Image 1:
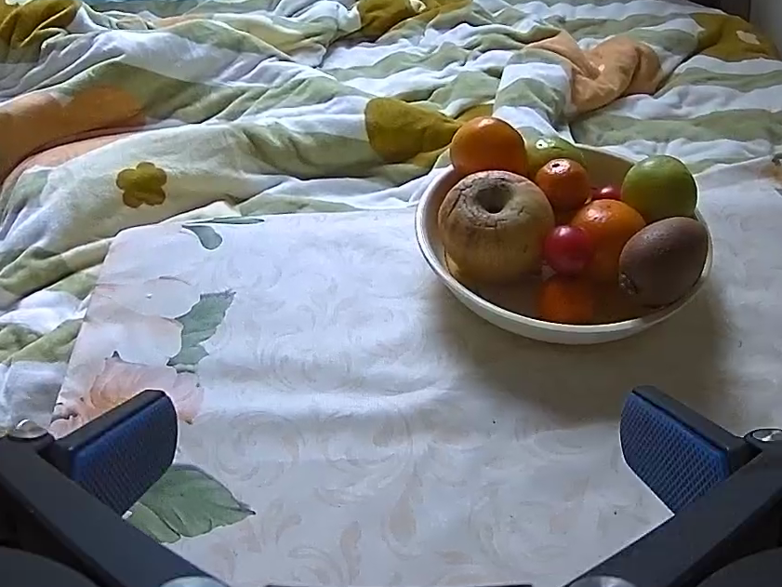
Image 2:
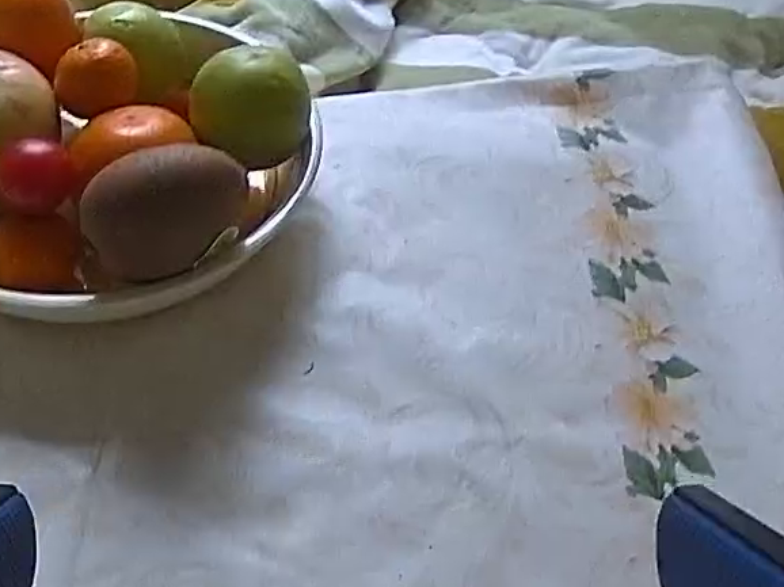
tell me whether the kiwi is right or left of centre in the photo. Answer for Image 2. left
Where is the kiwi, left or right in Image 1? right
